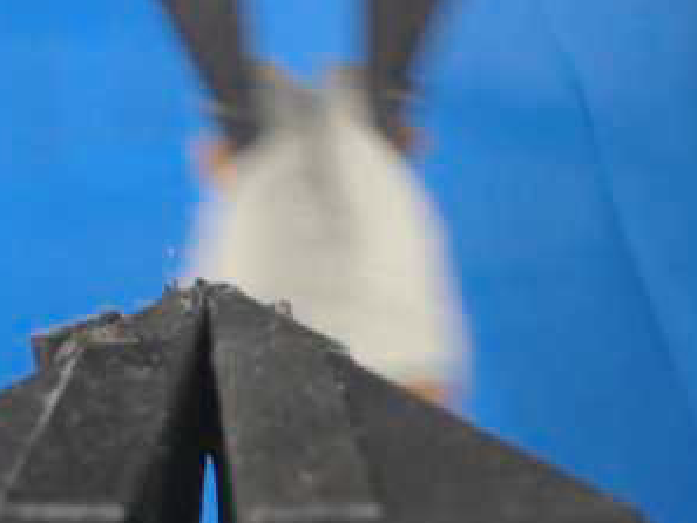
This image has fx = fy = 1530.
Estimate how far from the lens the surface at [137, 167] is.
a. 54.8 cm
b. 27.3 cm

a. 54.8 cm

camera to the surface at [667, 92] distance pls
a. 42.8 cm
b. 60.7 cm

b. 60.7 cm

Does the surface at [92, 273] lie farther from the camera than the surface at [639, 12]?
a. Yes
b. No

b. No

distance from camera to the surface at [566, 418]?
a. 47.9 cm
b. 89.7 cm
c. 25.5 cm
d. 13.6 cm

a. 47.9 cm

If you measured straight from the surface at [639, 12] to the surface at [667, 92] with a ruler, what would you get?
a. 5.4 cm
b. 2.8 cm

a. 5.4 cm

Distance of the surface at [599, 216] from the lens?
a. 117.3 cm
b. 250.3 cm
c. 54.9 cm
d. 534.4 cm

c. 54.9 cm

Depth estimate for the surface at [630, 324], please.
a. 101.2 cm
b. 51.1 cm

b. 51.1 cm

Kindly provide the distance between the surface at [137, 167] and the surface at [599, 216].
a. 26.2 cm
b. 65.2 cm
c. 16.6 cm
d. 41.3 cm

c. 16.6 cm

